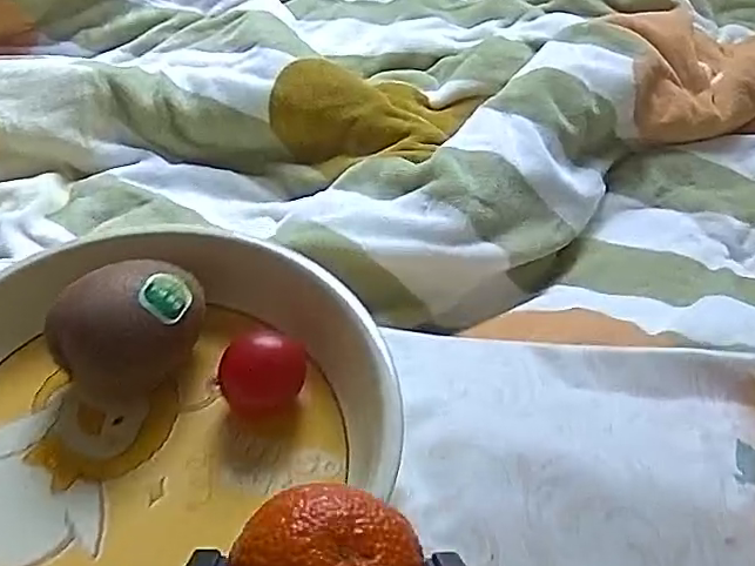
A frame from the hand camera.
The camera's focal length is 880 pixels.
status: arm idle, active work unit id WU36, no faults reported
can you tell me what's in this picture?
a round tray with a cartoon design holds a brown kiwi-like fruit and a small red tomato, with an orange citrus fruit at the gripper and a rumpled striped blanket behind.

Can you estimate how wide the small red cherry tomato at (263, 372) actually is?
approx. 32 mm

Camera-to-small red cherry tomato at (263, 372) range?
approx. 307 mm

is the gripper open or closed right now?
open, with its tips either side of the orange fruit

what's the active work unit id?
WU36

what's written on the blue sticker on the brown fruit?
the sticker is green, and its text isn't readable

